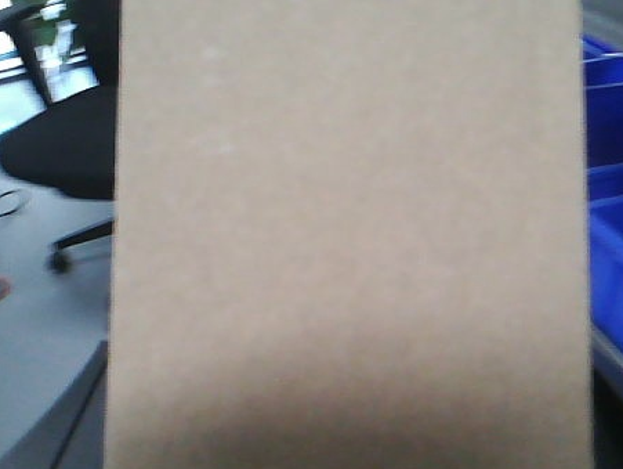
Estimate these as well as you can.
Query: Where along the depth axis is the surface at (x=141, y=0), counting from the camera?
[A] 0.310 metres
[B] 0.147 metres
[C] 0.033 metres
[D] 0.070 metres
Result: [D] 0.070 metres
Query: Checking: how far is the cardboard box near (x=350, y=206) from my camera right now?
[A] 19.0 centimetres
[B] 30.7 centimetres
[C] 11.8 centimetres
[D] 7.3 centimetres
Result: [D] 7.3 centimetres
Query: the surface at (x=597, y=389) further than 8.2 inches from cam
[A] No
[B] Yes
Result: [A] No
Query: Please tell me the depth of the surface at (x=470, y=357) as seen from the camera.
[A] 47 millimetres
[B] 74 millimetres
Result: [B] 74 millimetres
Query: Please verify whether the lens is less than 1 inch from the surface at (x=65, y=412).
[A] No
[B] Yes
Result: [A] No
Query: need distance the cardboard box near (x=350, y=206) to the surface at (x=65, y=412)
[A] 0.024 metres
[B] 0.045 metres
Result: [B] 0.045 metres
